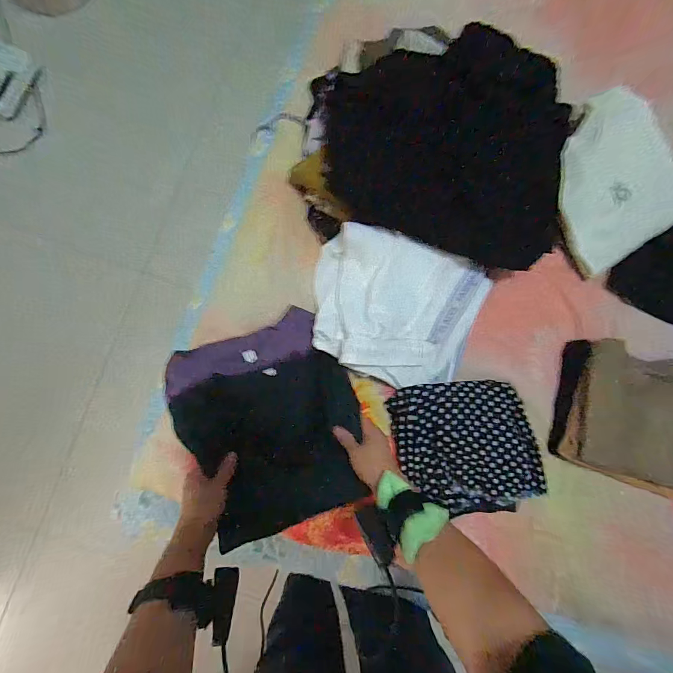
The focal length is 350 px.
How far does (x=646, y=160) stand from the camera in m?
0.58

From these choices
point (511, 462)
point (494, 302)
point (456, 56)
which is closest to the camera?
point (456, 56)

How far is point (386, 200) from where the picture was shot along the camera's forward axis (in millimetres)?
545

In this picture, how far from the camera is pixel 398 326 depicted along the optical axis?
56.6cm

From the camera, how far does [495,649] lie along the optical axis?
324 millimetres

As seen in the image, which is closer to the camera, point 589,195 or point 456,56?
point 456,56

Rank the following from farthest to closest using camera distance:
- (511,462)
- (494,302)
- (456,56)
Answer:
(494,302) → (511,462) → (456,56)

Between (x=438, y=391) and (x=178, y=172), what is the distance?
2.809 feet

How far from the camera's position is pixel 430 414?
57.9 cm

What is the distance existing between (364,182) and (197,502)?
51.7cm

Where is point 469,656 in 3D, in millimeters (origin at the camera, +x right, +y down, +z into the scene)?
(125, 299, 332)

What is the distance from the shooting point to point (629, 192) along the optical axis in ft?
1.94

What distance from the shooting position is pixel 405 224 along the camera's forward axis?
55.4cm

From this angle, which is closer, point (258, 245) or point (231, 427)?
point (231, 427)

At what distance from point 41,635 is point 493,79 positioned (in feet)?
5.58

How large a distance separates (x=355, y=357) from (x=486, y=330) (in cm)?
27.9

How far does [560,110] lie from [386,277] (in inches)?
13.48

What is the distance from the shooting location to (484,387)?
601mm

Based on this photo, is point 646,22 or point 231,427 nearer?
point 231,427

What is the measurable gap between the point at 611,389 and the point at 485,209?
0.39 meters

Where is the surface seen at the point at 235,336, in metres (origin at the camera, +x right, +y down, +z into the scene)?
(-0.156, 0.000, 0.544)

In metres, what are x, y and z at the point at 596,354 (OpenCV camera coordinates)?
(0.461, 0.033, 0.629)

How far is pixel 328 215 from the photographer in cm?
57.4
